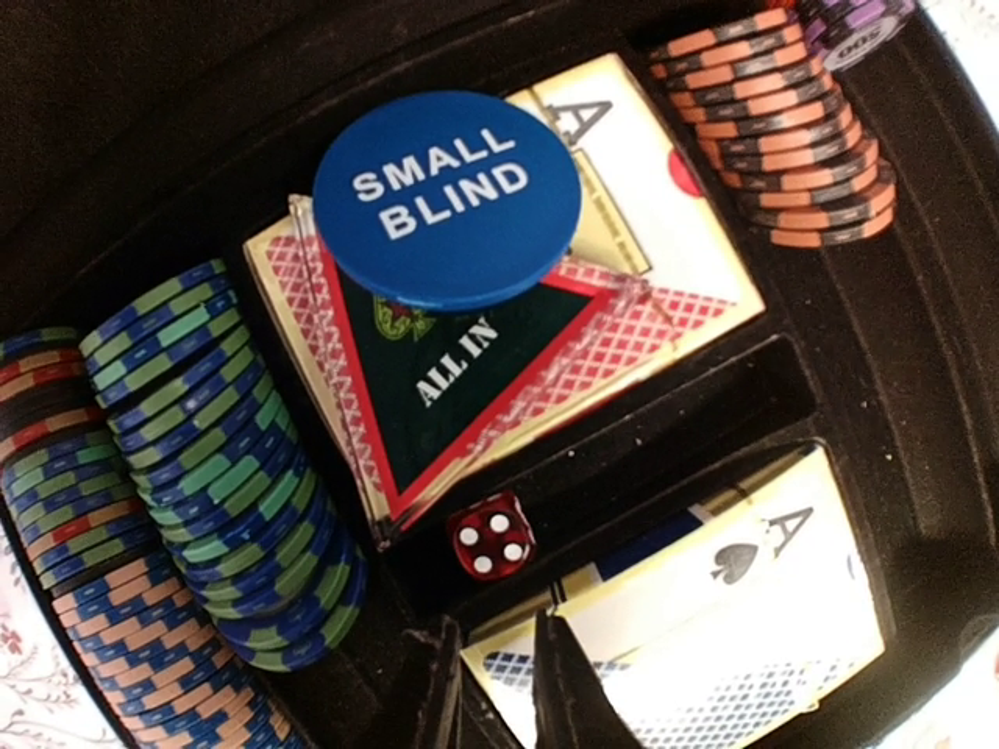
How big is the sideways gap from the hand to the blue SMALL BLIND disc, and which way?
9 mm to the left
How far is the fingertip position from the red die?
approximately 22 mm
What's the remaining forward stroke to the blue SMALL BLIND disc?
approximately 32 mm
